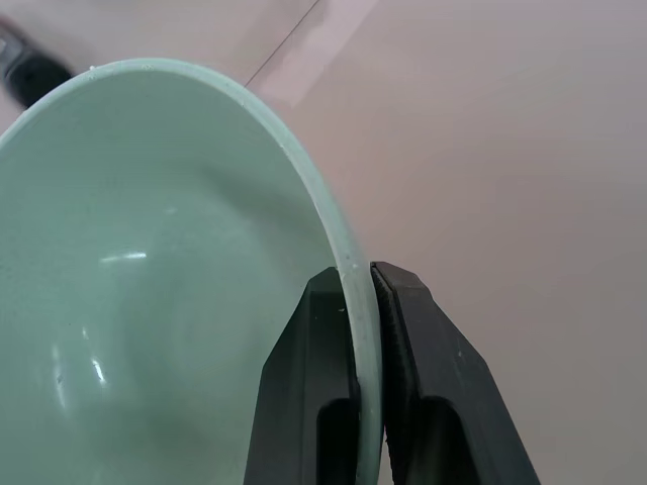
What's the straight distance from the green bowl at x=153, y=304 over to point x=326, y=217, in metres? Around 0.097 m, point to point.
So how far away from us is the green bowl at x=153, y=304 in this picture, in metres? I'd estimate 0.140 m.
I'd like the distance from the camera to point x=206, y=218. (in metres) 0.129 m.
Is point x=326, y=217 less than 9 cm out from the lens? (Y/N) Y
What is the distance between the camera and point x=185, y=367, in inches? 5.3 in.
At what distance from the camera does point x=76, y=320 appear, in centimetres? It's roughly 14.2 cm from the lens.
